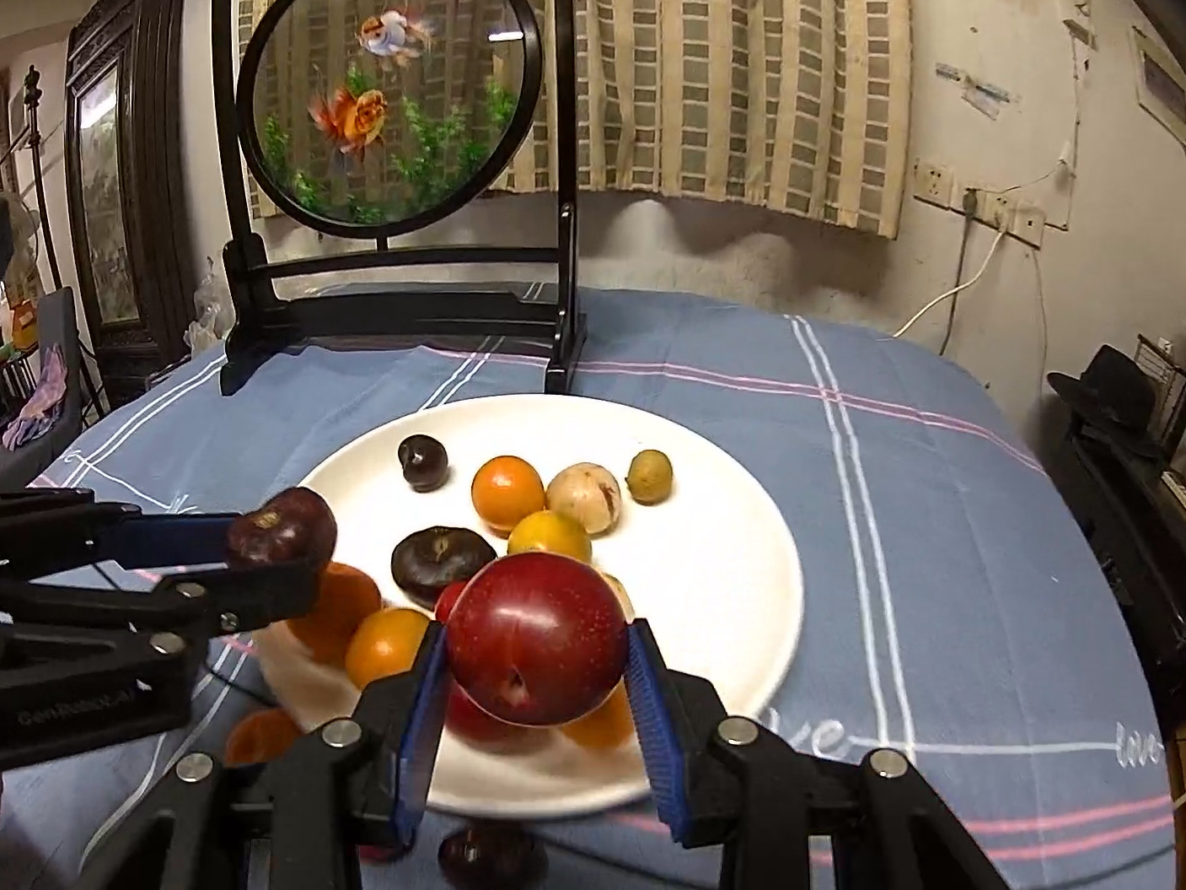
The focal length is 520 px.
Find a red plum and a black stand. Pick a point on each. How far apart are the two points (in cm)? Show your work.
Red plum: pixel (539, 648), depth ≈ 10.1 cm
Black stand: pixel (394, 96), depth ≈ 31.9 cm
Difference across the image ≈ 38.6 cm
Depth difference = 31.9 - 10.1 = 21.8 cm
Straight-line distance = sqrt(difference across the image^2 + depth difference^2) = sqrt(38.6^2 + 21.8^2) = 44.3 cm
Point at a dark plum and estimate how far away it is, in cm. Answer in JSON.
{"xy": [485, 860], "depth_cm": 13.3}
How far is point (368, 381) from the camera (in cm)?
42.4
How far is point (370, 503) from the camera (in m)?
0.285
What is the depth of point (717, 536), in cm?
25.6
